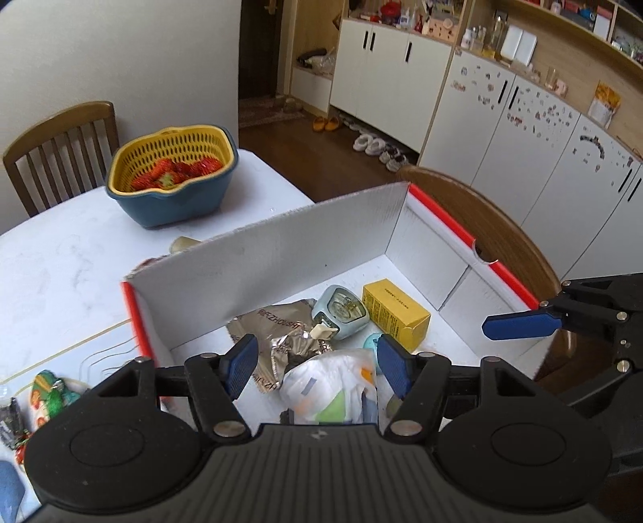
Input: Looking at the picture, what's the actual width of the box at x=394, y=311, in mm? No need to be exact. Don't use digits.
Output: forty-one millimetres
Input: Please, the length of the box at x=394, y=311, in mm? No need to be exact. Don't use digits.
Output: seventy-seven millimetres
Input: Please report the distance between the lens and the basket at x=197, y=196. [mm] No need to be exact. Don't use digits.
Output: three hundred thirty-six millimetres
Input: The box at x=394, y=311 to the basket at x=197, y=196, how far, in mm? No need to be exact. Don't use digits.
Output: two hundred fifty-seven millimetres
